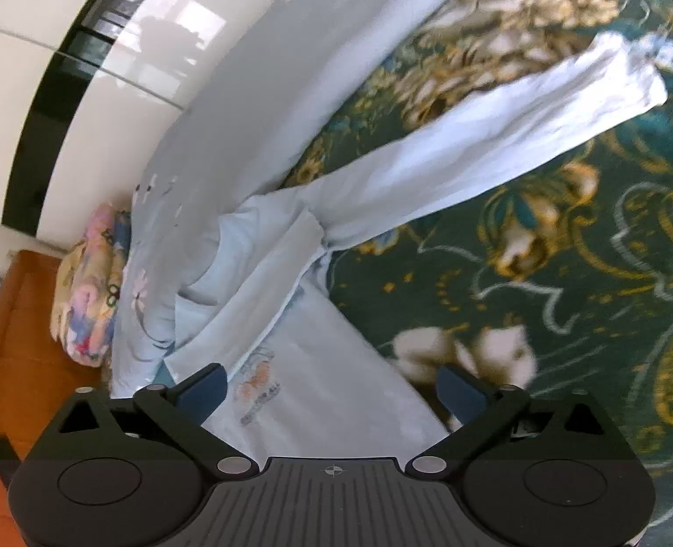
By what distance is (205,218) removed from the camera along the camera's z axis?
49.9cm

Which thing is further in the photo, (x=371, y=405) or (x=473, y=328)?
(x=371, y=405)

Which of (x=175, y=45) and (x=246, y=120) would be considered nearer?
(x=246, y=120)

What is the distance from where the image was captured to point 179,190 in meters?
0.68

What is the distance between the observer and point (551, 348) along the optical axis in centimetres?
16.3

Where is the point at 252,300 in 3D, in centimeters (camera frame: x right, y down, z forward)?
(-10.3, 3.3, 39.6)

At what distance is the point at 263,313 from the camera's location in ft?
1.22

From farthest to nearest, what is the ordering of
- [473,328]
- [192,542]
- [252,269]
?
[252,269]
[473,328]
[192,542]

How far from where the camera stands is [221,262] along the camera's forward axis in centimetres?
45.9

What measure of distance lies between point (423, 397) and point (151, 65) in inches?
67.52

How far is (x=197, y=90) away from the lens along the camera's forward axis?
134.1 cm

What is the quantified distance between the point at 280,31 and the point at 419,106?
58.1 cm

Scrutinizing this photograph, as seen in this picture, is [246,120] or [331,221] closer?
[331,221]

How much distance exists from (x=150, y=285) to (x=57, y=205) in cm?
142.0

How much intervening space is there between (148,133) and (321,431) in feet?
5.52

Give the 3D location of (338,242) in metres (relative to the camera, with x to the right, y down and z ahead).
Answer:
(0.002, -0.030, 0.320)

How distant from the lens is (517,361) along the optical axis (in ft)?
0.58

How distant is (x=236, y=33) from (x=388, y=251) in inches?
61.56

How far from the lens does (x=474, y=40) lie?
27.7cm

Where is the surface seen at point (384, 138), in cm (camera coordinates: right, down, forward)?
(5.1, -14.2, 32.5)

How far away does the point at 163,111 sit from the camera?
1.33 m

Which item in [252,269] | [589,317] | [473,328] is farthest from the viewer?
[252,269]

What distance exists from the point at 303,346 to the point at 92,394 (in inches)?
9.59
